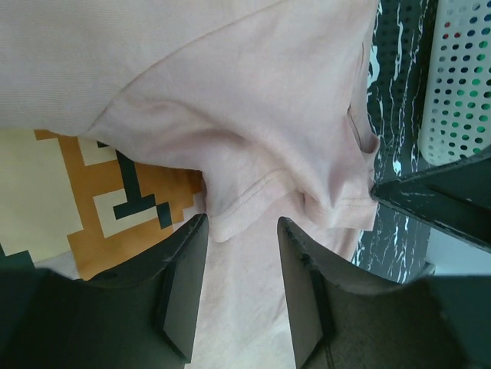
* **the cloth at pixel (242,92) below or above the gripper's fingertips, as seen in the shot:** above
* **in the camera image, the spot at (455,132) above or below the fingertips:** above
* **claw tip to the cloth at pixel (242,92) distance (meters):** 0.071
